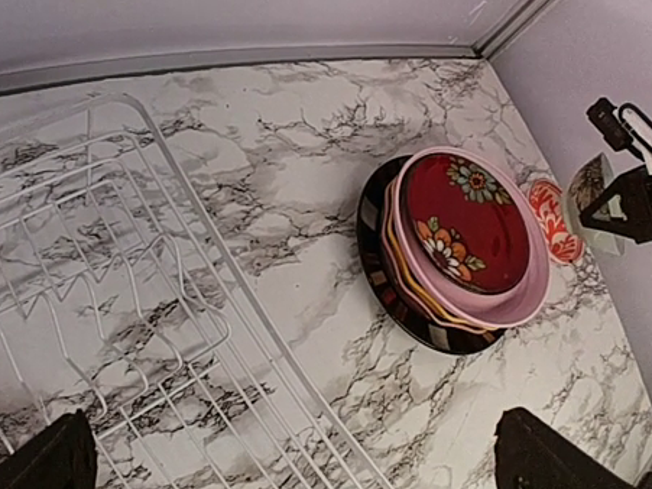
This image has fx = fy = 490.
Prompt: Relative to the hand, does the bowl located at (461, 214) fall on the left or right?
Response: Right

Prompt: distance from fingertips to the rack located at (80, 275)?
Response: 312 mm

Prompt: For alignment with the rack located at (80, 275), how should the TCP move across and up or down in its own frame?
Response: 167 mm left and 118 mm down

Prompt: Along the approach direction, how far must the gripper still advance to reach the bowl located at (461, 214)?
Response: 363 mm

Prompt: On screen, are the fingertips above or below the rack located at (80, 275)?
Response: Below

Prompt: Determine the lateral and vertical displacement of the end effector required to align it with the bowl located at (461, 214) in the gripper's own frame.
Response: 172 mm right and 127 mm down

